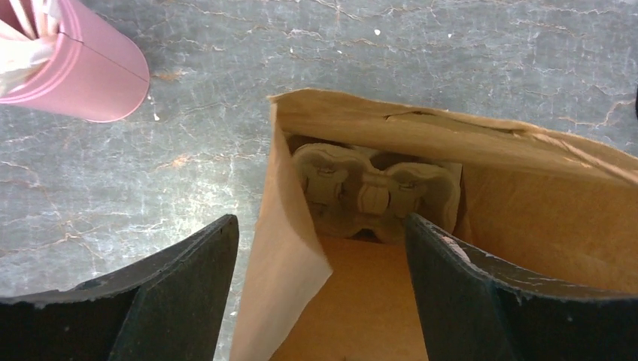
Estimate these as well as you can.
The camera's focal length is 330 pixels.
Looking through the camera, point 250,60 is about 39 cm away.
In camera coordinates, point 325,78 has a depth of 40 cm.
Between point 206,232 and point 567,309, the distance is 11 cm.
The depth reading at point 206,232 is 12 cm.
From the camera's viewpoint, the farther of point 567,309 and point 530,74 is point 530,74.
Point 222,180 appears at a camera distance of 40 cm.
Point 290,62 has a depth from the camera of 40 cm.
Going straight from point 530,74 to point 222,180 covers 44 cm.
